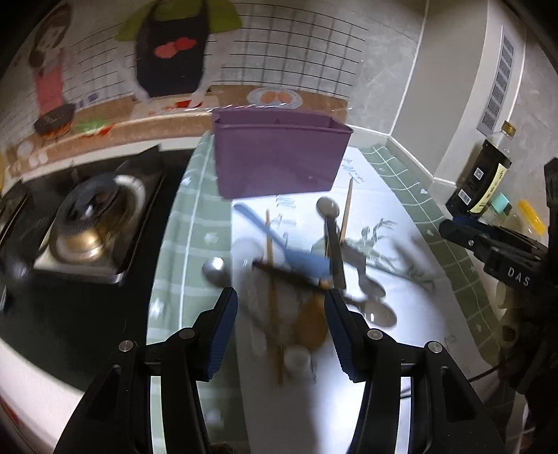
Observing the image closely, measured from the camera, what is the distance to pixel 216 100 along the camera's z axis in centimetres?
37.3

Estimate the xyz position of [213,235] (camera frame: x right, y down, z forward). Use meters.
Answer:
(-0.077, 0.000, 0.244)

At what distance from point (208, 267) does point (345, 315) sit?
0.530ft

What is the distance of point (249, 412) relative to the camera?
0.128 m

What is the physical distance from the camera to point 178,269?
0.649ft

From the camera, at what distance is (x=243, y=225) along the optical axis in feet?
0.861

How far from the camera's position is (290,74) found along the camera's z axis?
352 mm

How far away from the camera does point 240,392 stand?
139 mm

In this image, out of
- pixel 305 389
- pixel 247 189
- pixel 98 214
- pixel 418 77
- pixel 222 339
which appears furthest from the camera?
pixel 418 77

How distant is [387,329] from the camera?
190mm

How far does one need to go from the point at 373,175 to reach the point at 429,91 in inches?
10.14

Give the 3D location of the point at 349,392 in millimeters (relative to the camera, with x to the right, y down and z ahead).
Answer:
(63, 139, 147)

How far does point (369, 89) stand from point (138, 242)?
539 millimetres

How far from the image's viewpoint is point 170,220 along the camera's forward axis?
22.8 cm

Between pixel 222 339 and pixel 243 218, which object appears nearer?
pixel 222 339

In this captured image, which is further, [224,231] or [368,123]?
[368,123]

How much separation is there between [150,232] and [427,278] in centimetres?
36.7

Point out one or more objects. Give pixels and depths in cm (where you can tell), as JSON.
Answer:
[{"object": "wooden spoon", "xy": [310, 324], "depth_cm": 18.8}, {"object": "blue spoon", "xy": [279, 244], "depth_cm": 24.9}, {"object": "purple utensil holder", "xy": [279, 157], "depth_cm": 25.9}, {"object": "gas stove", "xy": [91, 223]}]
